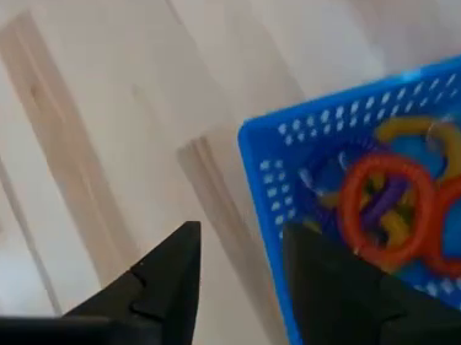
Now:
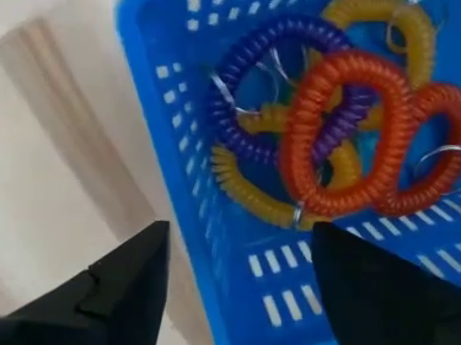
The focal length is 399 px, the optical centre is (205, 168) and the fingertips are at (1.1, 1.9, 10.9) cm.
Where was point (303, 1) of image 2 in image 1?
[360, 124]
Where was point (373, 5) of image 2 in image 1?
[412, 123]
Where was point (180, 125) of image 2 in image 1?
[272, 196]
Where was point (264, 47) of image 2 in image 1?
[334, 151]
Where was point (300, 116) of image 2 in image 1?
[347, 191]
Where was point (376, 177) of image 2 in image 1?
[415, 239]
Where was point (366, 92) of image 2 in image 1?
[398, 179]
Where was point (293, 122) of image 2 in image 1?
[344, 195]
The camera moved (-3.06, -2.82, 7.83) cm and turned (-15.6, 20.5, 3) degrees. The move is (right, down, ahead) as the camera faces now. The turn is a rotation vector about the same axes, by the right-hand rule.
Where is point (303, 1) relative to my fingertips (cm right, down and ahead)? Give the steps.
Match in image 1: (360, 124)
Lens distortion: small
With the camera's turn undone = (360, 124) rotated by (15.6, -20.5, -3) degrees = (209, 9)
Disparity in x = 209 − 303 = -94 px
Pixels from centre = 209 − 205 = 4 px
Depth = (focal length × move right − pixels from centre × move ahead) / disparity = (399 × (-3.06) − 4 × 7.83) / (-94) = (-1220.94 − 31.32) / (-94) = -1252.26 / (-94) = 13.3 cm
Right of the camera = (x − centre x) × depth / focal length = (303 − 205) × 13.3 / 399 = 3.3 cm
Down from the camera = (y − centre y) × depth / focal length = (1 − 168) × 13.3 / 399 = -5.6 cm
Offset = (right, down, depth) − fingertips = (3.3, -5.6, 13.3) − (1.1, 1.9, 10.9) = (2.2, -7.5, 2.4) cm
Would closing now pinch that exact spot? no
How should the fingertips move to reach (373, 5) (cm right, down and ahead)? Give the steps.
Match in image 1: (412, 123)
Lens distortion: small
With the camera's turn undone = (412, 123) rotated by (15.6, -20.5, -3) degrees = (256, 10)
Disparity in x = 256 − 373 = -117 px
Pixels from centre = 256 − 205 = 51 px
Depth = (focal length × move right − pixels from centre × move ahead) / disparity = (399 × (-3.06) − 51 × 7.83) / (-117) = (-1220.94 − 399.33) / (-117) = -1620.27 / (-117) = 13.8 cm
Right of the camera = (x − centre x) × depth / focal length = (373 − 205) × 13.8 / 399 = 5.8 cm
Down from the camera = (y − centre y) × depth / focal length = (5 − 168) × 13.8 / 399 = -5.6 cm
Offset = (right, down, depth) − fingertips = (5.8, -5.6, 13.8) − (1.1, 1.9, 10.9) = (4.7, -7.5, 2.9) cm
Would closing now pinch that exact spot? no
